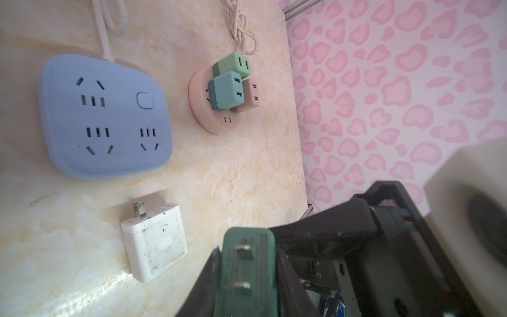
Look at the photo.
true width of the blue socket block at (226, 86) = 5.0 cm
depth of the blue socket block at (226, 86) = 24.5 cm
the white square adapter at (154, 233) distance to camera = 18.1 cm
